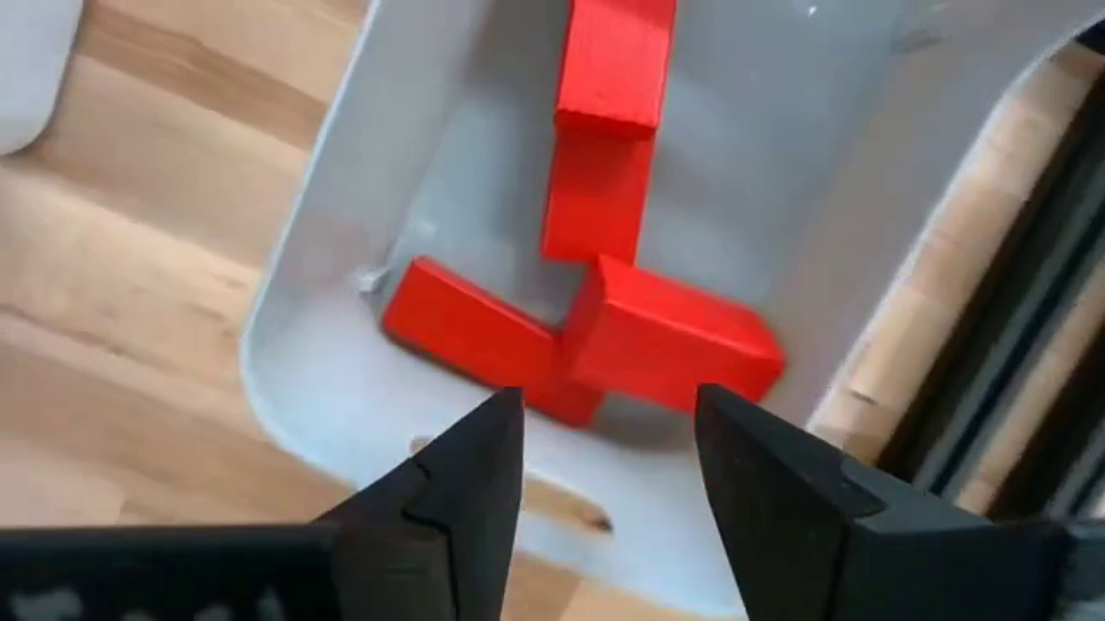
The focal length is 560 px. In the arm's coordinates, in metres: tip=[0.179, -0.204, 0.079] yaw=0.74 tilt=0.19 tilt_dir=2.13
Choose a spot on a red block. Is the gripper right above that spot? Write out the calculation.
Red block: pixel (662, 338)
Spot straight below the gripper: (592, 342)
Error right in the image ≈ 0.020 m
Error up in the image ≈ 0.002 m
Image right, in the arm's axes = (cos(yaw), sin(yaw)) = (cos(0.74), sin(0.74)) = (0.738, 0.674)
Image up, in the arm's axes = (-sin(yaw), cos(yaw)) = (-0.674, 0.738)
Move = error right × image right + error up × image up = 0.020 × (0.738, 0.674) + 0.002 × (-0.674, 0.738) = (0.013, 0.015) m
Goal = tip + move = (0.179, -0.204) + (0.013, 0.015) = (0.192, -0.189) m
Length of the move = √(0.013² + 0.015²) = 0.01985 m
Lined up (within 0.02 m)? 0.01985 < 0.02, so yes
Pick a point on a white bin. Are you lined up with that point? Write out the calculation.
White bin: pixel (834, 94)
Spot straight below the gripper: (592, 342)
Error right in the image ≈ 0.085 m
Error up in the image ≈ 0.078 m
Image right, in the arm's axes = (cos(yaw), sin(yaw)) = (cos(0.74), sin(0.74)) = (0.738, 0.674)
Image up, in the arm's axes = (-sin(yaw), cos(yaw)) = (-0.674, 0.738)
Move = error right × image right + error up × image up = 0.085 × (0.738, 0.674) + 0.078 × (-0.674, 0.738) = (0.010, 0.115) m
Goal = tip + move = (0.179, -0.204) + (0.010, 0.115) = (0.189, -0.089) m
Length of the move = √(0.010² + 0.115²) = 0.115 m
Lined up (within 0.02 m)? 0.115 ≥ 0.02, so no
